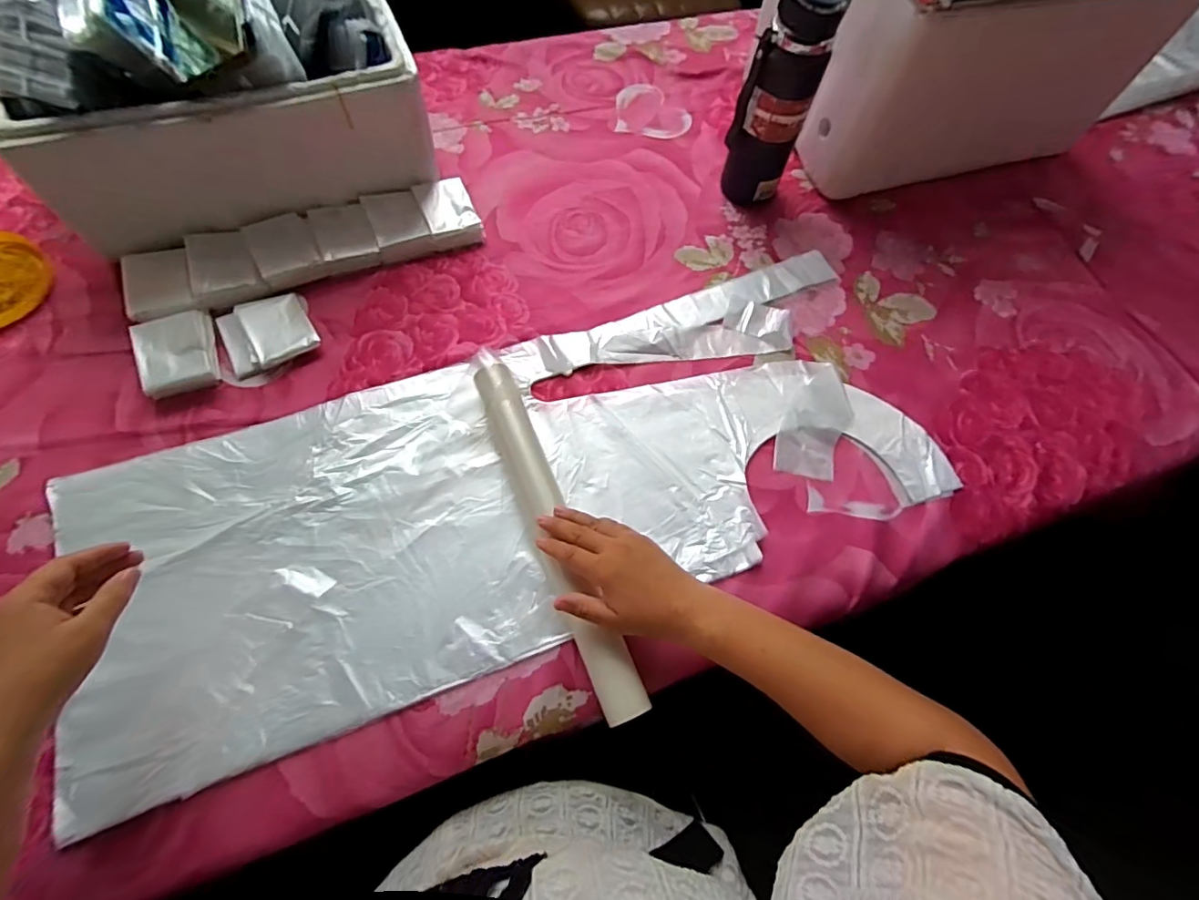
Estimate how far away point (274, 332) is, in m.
0.594
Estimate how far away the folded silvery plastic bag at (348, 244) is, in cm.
64.8
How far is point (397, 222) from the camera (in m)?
0.655
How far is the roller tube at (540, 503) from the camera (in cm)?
50.7
